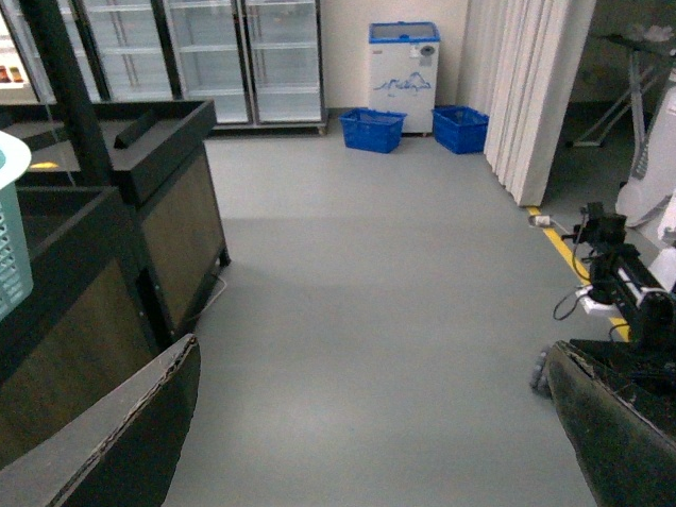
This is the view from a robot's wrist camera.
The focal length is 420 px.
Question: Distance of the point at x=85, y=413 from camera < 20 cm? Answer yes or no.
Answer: yes

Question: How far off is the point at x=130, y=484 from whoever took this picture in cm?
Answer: 7.2 cm

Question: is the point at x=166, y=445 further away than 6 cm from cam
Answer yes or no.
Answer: yes

